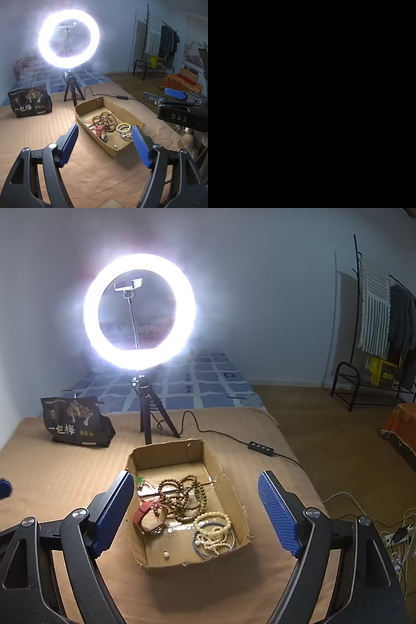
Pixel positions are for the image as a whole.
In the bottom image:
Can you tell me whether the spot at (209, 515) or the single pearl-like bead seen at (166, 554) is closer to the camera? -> The single pearl-like bead seen at (166, 554).
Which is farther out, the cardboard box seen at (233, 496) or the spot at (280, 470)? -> The spot at (280, 470).
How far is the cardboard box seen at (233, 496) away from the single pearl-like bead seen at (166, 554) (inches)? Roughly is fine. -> Around 6 inches.
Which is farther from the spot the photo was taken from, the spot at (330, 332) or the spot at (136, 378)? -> The spot at (330, 332).
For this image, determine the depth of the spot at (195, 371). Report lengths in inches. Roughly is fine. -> Around 44 inches.
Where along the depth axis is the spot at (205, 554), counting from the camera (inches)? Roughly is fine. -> Around 10 inches.
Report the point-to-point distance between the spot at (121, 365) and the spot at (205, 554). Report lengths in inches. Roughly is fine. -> Around 16 inches.
